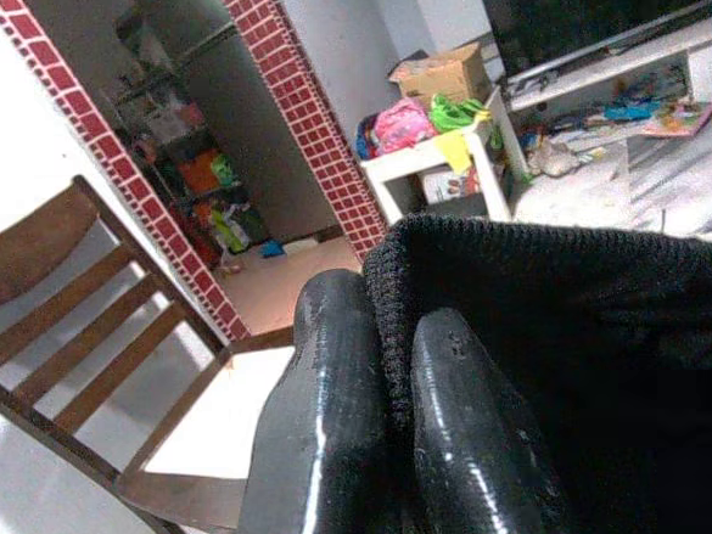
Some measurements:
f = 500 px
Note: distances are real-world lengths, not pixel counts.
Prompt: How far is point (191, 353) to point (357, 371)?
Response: 108.2 cm

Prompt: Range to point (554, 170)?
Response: 171.8 cm

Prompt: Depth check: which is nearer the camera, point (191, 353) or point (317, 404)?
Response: point (317, 404)

